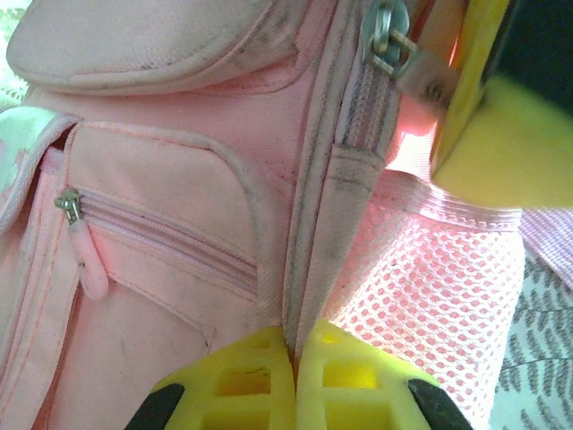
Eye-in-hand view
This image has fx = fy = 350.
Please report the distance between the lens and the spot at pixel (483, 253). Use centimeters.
I'd say 9.3 centimeters.

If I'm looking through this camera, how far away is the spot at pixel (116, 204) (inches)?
The camera is 4.8 inches from the spot at pixel (116, 204).

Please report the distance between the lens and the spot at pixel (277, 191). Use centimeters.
Maybe 9.5 centimeters.

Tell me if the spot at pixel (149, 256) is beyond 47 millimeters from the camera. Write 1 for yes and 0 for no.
1

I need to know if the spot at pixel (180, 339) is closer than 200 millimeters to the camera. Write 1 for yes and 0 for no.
1

